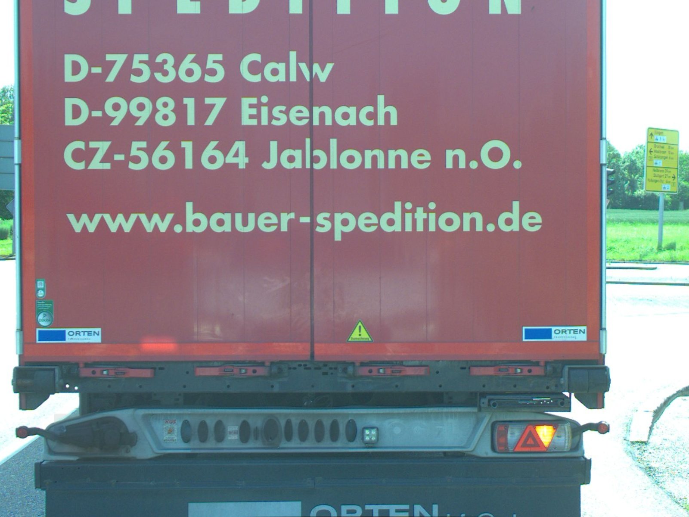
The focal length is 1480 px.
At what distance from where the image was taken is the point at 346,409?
853cm

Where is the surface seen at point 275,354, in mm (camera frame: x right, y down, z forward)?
(-295, 406, 6300)

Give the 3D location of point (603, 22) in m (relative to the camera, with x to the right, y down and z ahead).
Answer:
(1.10, -1.00, 6.24)

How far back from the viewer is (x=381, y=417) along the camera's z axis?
8.48 meters

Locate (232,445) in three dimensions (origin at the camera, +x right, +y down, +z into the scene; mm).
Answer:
(-503, 833, 6613)

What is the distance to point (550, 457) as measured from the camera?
649 centimetres

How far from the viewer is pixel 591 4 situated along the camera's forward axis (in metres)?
6.06

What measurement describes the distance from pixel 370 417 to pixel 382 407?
0.39 feet

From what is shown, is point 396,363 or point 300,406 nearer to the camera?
point 396,363

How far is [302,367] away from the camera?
6.33 metres

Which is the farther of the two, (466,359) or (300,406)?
(300,406)

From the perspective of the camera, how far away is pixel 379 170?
6488 mm

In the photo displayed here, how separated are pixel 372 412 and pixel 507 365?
7.40 ft

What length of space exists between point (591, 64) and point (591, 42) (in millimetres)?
91

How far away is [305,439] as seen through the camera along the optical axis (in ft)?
21.5

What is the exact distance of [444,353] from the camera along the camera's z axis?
20.6 feet

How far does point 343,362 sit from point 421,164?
92 centimetres

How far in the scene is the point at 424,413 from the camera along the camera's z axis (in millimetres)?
8486

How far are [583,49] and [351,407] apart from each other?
9.65 feet

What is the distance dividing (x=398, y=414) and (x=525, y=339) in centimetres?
204

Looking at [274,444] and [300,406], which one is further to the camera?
[300,406]
